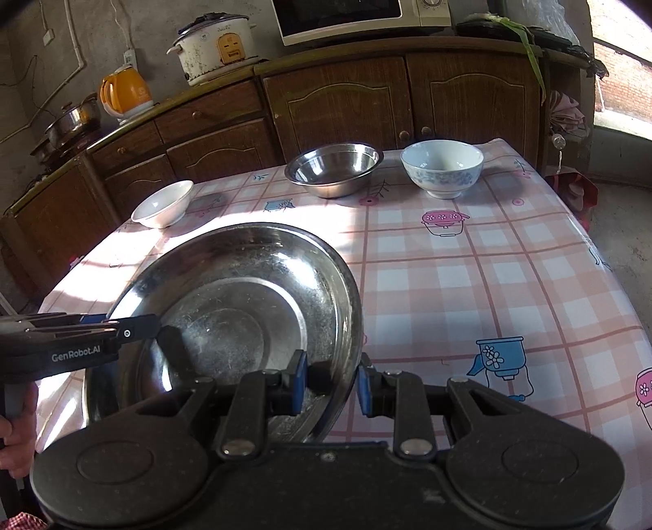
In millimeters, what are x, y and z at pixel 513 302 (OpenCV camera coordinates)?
(190, 16, 268)

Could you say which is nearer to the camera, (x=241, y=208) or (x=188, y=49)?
(x=241, y=208)

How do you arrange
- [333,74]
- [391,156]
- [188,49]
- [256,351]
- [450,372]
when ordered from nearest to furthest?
1. [256,351]
2. [450,372]
3. [391,156]
4. [333,74]
5. [188,49]

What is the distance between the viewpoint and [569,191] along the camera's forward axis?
32.37 inches

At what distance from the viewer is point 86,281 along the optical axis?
1.590 ft

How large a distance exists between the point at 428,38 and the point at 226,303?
29.75 inches

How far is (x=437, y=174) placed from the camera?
0.375 m

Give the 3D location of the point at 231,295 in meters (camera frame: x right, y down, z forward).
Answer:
(-0.069, 0.006, 0.214)

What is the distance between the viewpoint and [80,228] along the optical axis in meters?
0.947

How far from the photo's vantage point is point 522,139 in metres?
0.648

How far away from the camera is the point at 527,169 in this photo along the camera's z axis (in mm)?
422

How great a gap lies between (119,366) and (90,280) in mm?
466

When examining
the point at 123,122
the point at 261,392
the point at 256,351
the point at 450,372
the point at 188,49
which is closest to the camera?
the point at 261,392

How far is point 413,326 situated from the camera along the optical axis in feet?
0.914

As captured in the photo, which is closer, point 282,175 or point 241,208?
point 241,208

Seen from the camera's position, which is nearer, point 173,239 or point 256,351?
point 256,351

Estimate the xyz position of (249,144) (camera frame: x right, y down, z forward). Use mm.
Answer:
(-232, -423, 817)

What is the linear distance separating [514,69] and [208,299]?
85.7 centimetres

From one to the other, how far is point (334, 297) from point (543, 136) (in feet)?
2.915

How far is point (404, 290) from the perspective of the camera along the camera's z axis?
314 mm

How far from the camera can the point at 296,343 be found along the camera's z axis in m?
0.179

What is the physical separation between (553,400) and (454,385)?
19.2cm

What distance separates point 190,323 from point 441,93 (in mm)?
772
